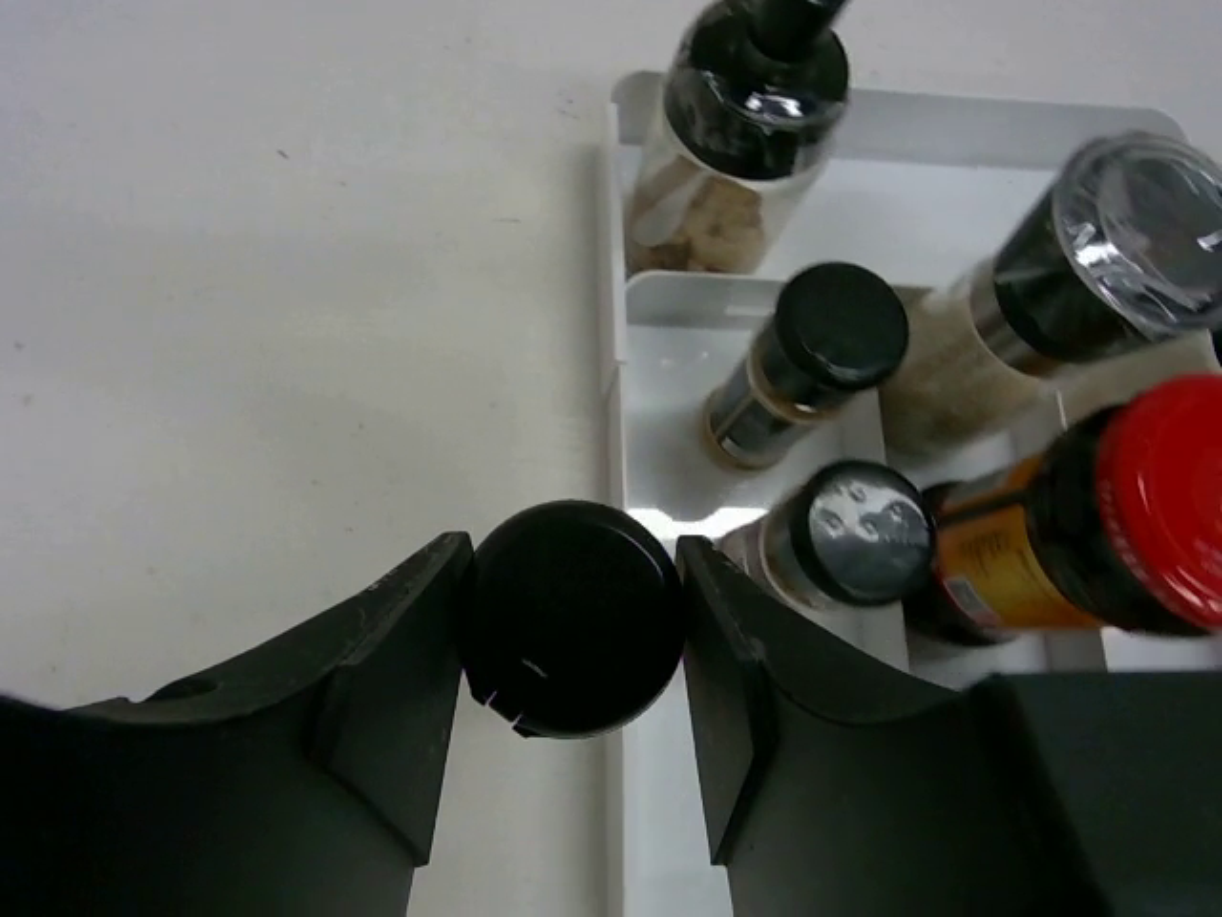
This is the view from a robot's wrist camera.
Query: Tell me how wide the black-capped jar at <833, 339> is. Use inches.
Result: 1.4 in
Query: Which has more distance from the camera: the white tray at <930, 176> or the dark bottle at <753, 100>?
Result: the white tray
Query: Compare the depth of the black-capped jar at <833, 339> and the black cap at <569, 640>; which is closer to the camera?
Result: the black cap
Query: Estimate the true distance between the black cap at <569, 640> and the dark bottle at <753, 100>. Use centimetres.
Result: 18.4 cm
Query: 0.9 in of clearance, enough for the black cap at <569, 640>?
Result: nope
